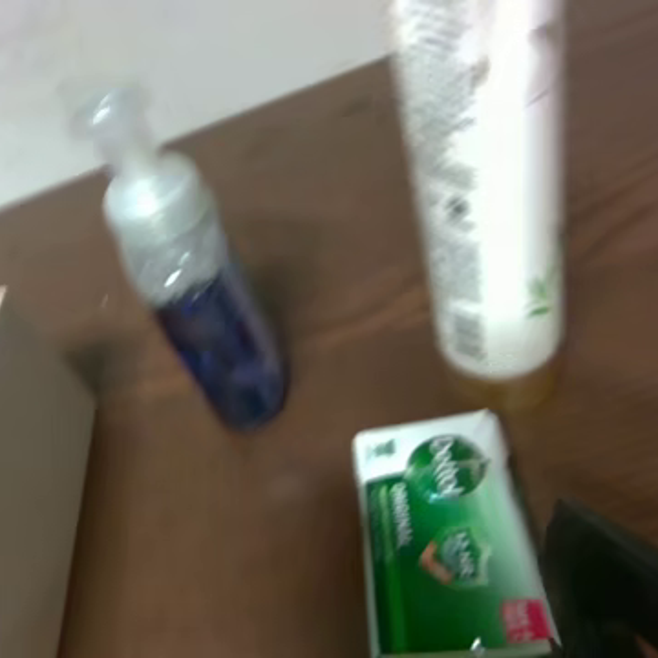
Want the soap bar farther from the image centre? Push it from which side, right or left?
left
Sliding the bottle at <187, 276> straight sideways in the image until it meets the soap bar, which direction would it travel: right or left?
right
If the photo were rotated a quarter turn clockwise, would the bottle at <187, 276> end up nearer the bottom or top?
top
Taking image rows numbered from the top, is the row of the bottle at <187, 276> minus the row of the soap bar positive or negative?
negative
